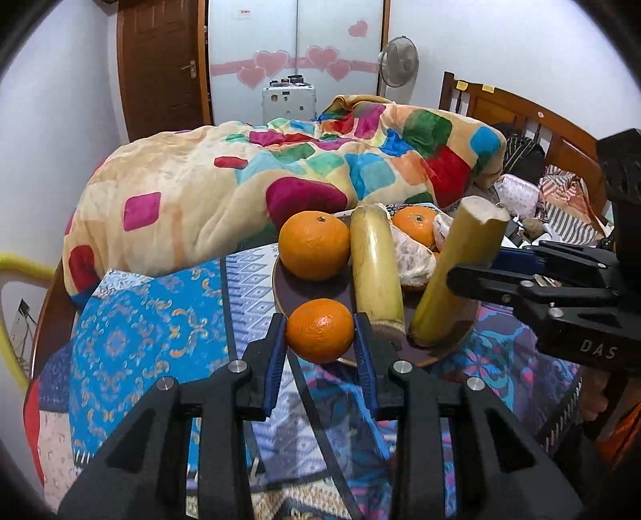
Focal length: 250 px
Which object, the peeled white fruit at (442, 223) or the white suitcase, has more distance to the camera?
The white suitcase.
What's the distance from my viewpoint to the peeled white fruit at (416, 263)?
19.6 cm.
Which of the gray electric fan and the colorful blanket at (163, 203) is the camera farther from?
The gray electric fan.
